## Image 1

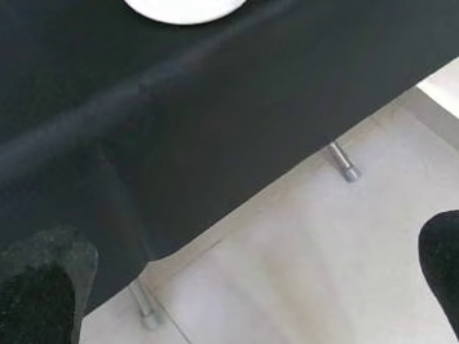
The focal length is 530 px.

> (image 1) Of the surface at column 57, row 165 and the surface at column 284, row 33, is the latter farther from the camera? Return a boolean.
True
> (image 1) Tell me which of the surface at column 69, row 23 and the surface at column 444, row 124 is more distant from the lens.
surface at column 444, row 124
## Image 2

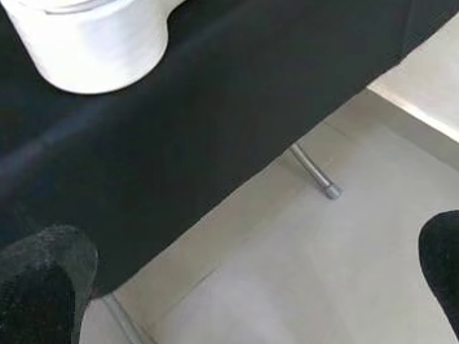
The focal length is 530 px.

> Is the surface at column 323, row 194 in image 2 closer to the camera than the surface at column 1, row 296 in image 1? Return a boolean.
False
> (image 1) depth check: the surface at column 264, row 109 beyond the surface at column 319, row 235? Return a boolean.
False
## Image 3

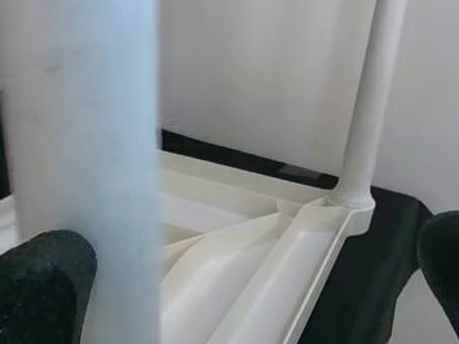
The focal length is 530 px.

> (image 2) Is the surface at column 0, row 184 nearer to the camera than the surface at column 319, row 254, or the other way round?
surface at column 0, row 184
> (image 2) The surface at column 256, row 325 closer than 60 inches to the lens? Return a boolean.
True
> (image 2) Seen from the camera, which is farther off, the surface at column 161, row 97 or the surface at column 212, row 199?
surface at column 212, row 199
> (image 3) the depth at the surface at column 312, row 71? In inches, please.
30.1
